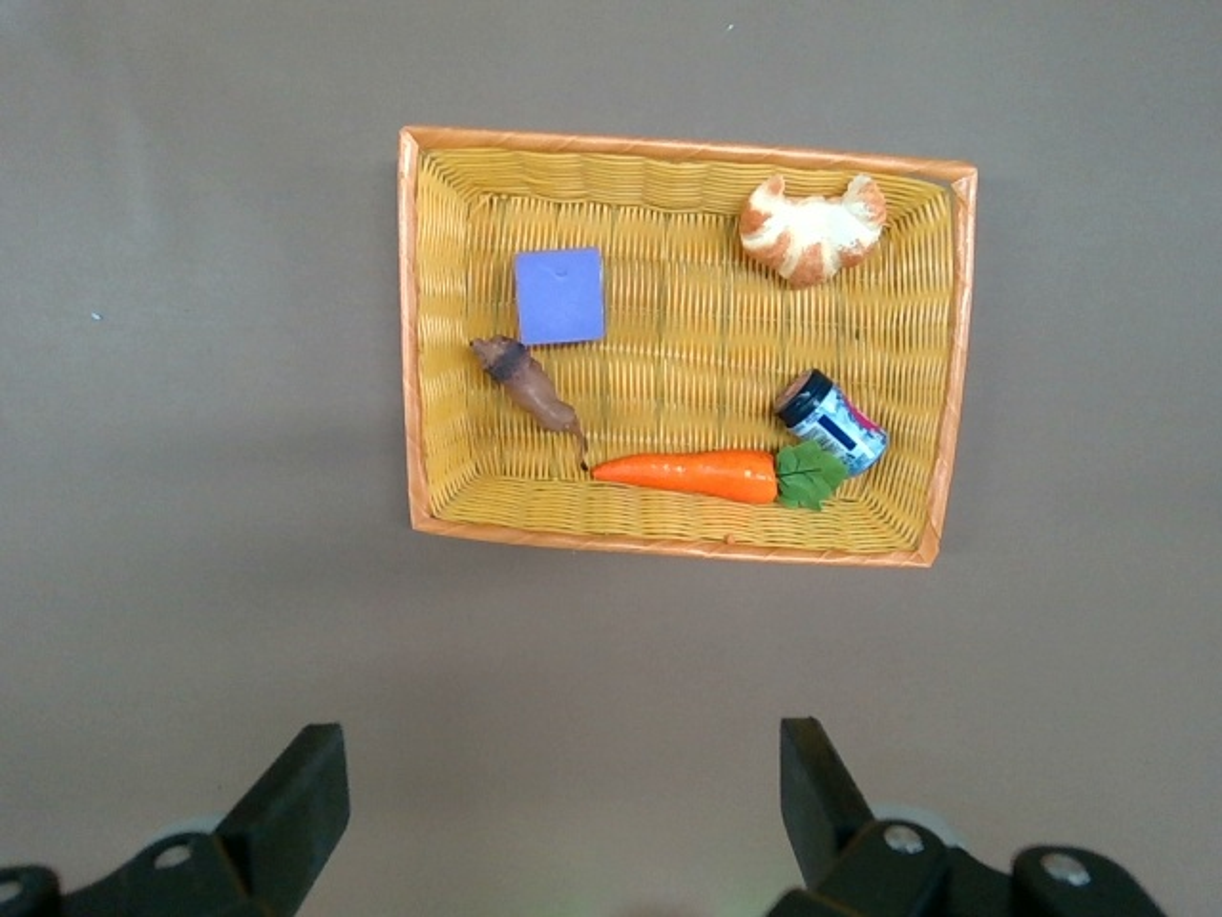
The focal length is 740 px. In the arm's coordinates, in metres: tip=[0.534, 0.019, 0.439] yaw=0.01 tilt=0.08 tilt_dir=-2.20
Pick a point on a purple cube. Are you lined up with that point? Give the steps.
Purple cube: at (558, 281)
Spot straight below the gripper: (622, 438)
Offset right in the image ≈ -0.040 m
Offset up in the image ≈ 0.119 m
Image right, in the arm's axes = (cos(yaw), sin(yaw)) = (cos(0.01), sin(0.01)) = (1.000, 0.010)
Image up, in the arm's axes = (-sin(yaw), cos(yaw)) = (-0.010, 1.000)
Move = offset right · image right + offset up · image up = -0.040 · (1.000, 0.010) + 0.119 · (-0.010, 1.000) = (-0.041, 0.119) m
Target = tip + move = (0.534, 0.019) + (-0.041, 0.119) = (0.493, 0.138) m
Distance to move = √((-0.041)² + 0.119²) = 0.126 m
Lined up (within 0.02 m)? 0.126 ≥ 0.02, so no
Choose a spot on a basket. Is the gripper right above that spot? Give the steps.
Basket: at (711, 333)
Spot straight below the gripper: (622, 438)
Offset right in the image ≈ 0.071 m
Offset up in the image ≈ 0.081 m
Image right, in the arm's axes = (cos(yaw), sin(yaw)) = (cos(0.01), sin(0.01)) = (1.000, 0.010)
Image up, in the arm's axes = (-sin(yaw), cos(yaw)) = (-0.010, 1.000)
Move = offset right · image right + offset up · image up = 0.071 · (1.000, 0.010) + 0.081 · (-0.010, 1.000) = (0.070, 0.082) m
Target = tip + move = (0.534, 0.019) + (0.070, 0.082) = (0.604, 0.101) m
Distance to move = √(0.070² + 0.082²) = 0.108 m
Lined up (within 0.02 m)? 0.108 ≥ 0.02, so no
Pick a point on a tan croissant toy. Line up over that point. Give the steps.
Tan croissant toy: at (812, 237)
Spot straight below the gripper: (622, 438)
Offset right in the image ≈ 0.135 m
Offset up in the image ≈ 0.147 m
Image right, in the arm's axes = (cos(yaw), sin(yaw)) = (cos(0.01), sin(0.01)) = (1.000, 0.010)
Image up, in the arm's axes = (-sin(yaw), cos(yaw)) = (-0.010, 1.000)
Move = offset right · image right + offset up · image up = 0.135 · (1.000, 0.010) + 0.147 · (-0.010, 1.000) = (0.134, 0.148) m
Target = tip + move = (0.534, 0.019) + (0.134, 0.148) = (0.668, 0.167) m
Distance to move = √(0.134² + 0.148²) = 0.200 m
Lined up before moving (within 0.02 m)? 0.200 ≥ 0.02, so no
